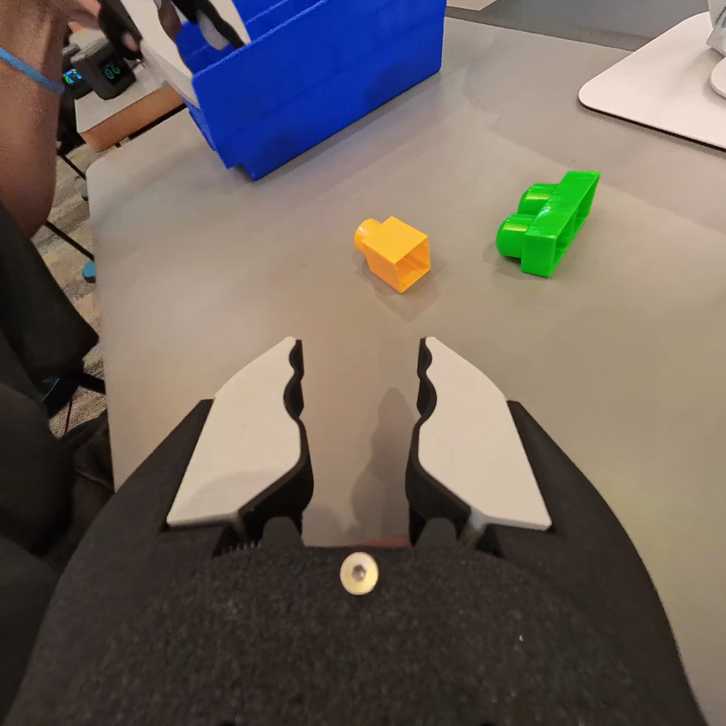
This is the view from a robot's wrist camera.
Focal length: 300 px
nearer to lens (pixel x=403, y=506 / pixel x=432, y=293) - pixel x=403, y=506
measured depth of pixel x=331, y=297 - 9.7 inches
distance camera to pixel x=632, y=456 - 5.8 inches
camera depth of pixel x=299, y=398 - 4.3 inches
